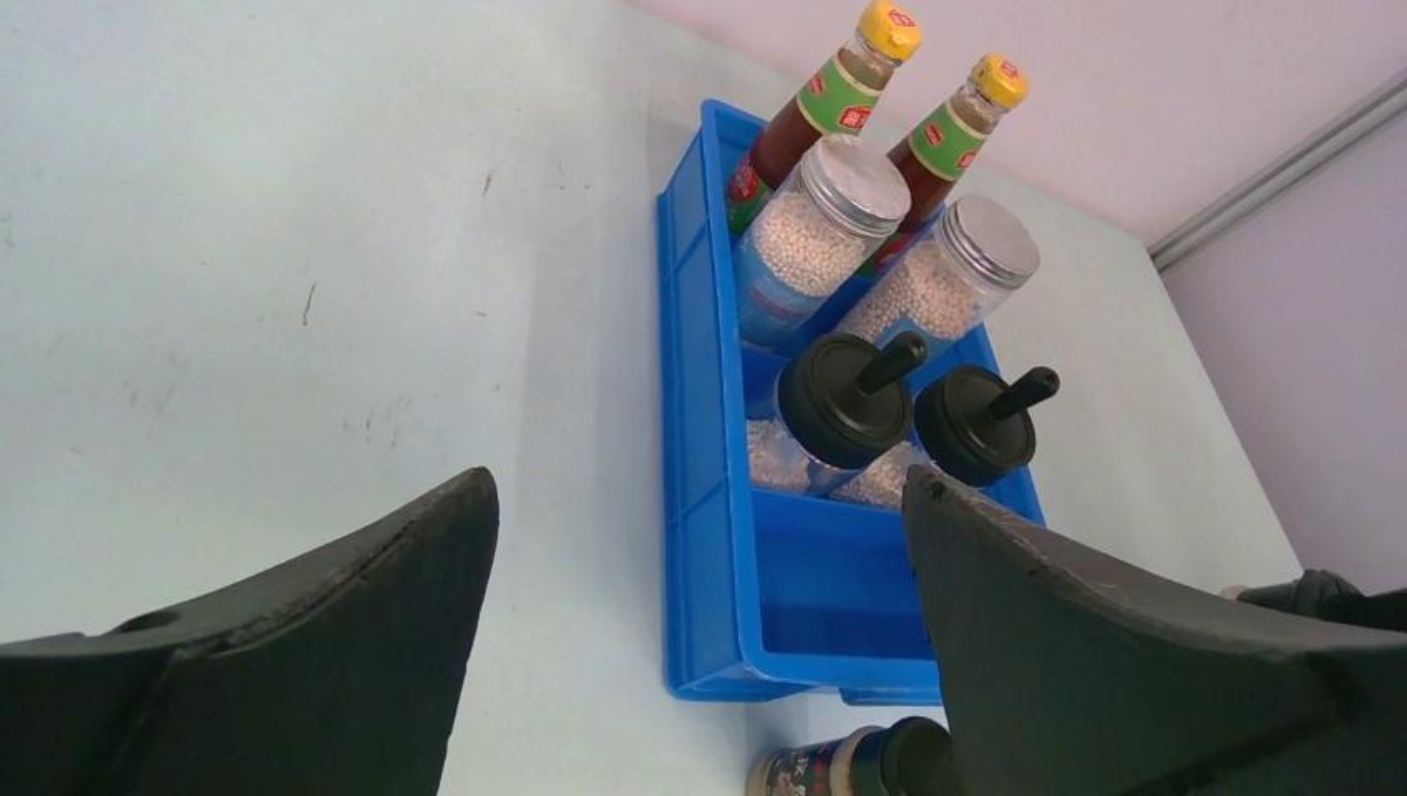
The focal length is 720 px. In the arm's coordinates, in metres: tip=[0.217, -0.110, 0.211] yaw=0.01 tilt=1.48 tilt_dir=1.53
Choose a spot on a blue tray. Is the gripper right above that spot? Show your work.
Blue tray: at (793, 617)
Where the gripper would land: (482, 681)
Gap right in the picture ~ 0.156 m
Gap up in the picture ~ 0.046 m
Picture right, in the arm's axes = (cos(yaw), sin(yaw)) = (cos(0.01), sin(0.01)) = (1.000, 0.010)
Picture up, in the arm's axes = (-sin(yaw), cos(yaw)) = (-0.010, 1.000)
Move = gap right * picture right + gap up * picture up = 0.156 * (1.000, 0.010) + 0.046 * (-0.010, 1.000) = (0.156, 0.048) m
New position = tip + move = (0.217, -0.110) + (0.156, 0.048) = (0.373, -0.062) m
Distance to move = sqrt(0.156**2 + 0.048**2) = 0.163 m
Lined up (within 0.02 m)? 0.163 >= 0.02, so no
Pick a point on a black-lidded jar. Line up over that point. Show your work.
Black-lidded jar: at (881, 762)
Where the gripper would land: (482, 681)
Gap right in the picture ~ 0.128 m
Gap up in the picture ~ -0.035 m
Picture right, in the arm's axes = (cos(yaw), sin(yaw)) = (cos(0.01), sin(0.01)) = (1.000, 0.010)
Picture up, in the arm's axes = (-sin(yaw), cos(yaw)) = (-0.010, 1.000)
Move = gap right * picture right + gap up * picture up = 0.128 * (1.000, 0.010) + (-0.035) * (-0.010, 1.000) = (0.128, -0.034) m
New position = tip + move = (0.217, -0.110) + (0.128, -0.034) = (0.345, -0.144) m
Distance to move = sqrt(0.128**2 + (-0.034)**2) = 0.132 m
Lined up to begin with (within 0.02 m)? 0.132 >= 0.02, so no
